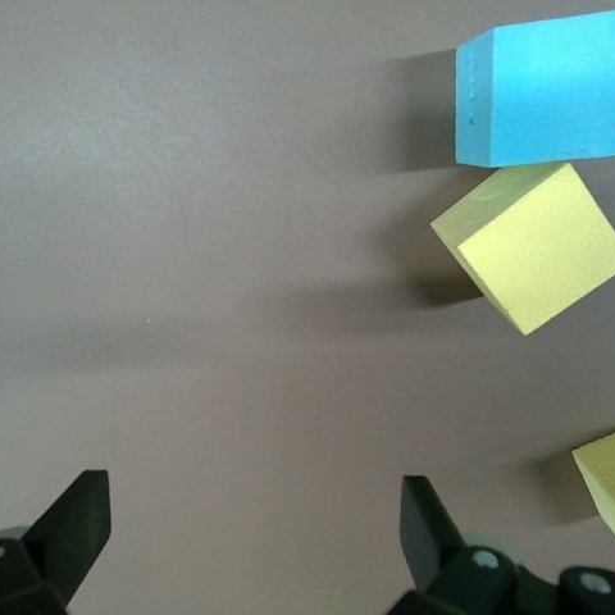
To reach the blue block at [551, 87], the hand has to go right.
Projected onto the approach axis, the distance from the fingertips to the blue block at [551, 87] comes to 6cm.
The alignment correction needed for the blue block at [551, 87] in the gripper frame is 12cm to the right and 15cm up.
